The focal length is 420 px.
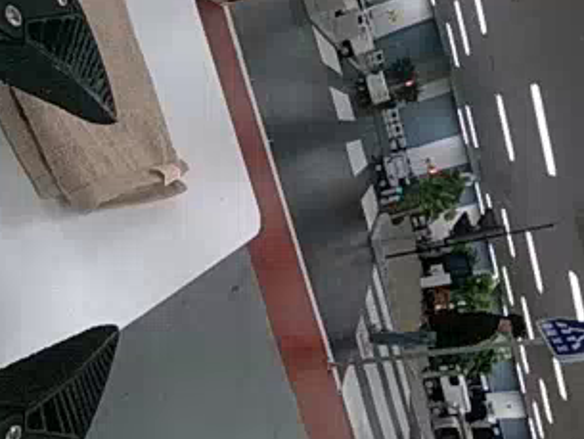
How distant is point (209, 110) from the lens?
1.823 ft

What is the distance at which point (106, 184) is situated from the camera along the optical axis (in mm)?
306

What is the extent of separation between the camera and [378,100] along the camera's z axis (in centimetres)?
1068.1

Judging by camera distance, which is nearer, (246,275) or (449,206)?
(246,275)

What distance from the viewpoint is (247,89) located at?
10.656 ft

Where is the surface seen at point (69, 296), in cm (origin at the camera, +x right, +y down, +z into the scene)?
(-15.7, 5.4, 28.7)

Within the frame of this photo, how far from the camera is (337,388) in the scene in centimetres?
354.2

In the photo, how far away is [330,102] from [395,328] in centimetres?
383.5

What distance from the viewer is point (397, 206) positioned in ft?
29.282

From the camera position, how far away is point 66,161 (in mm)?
282

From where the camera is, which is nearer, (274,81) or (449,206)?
(274,81)

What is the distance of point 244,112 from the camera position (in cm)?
305.7

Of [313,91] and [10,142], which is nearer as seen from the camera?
[10,142]

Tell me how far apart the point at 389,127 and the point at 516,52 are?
8987mm

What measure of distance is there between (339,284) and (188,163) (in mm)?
4071

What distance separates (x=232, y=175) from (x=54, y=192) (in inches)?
11.84

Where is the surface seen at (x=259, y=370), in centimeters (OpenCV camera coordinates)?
(-18.6, 85.5, 233.4)

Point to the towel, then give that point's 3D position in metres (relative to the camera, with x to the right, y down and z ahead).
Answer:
(98, 138), at (-0.149, -0.062, 0.314)
